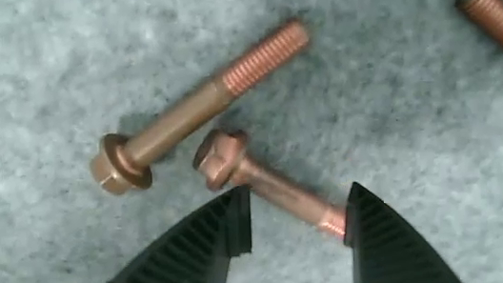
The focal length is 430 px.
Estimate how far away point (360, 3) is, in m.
0.124
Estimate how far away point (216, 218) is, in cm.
11.2
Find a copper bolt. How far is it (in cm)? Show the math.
Pixel: (121, 164)
Edge pixels: (96, 180), (287, 61)
Span in pixels = √((287 − 96)² + (180 − 61)²) = 225 px
Actual span ≈ 6.6 cm
Distance = focal length × actual span / span in pixels = 430 × 6.6 / 225 = 12.6 cm
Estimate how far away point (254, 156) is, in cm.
14.3
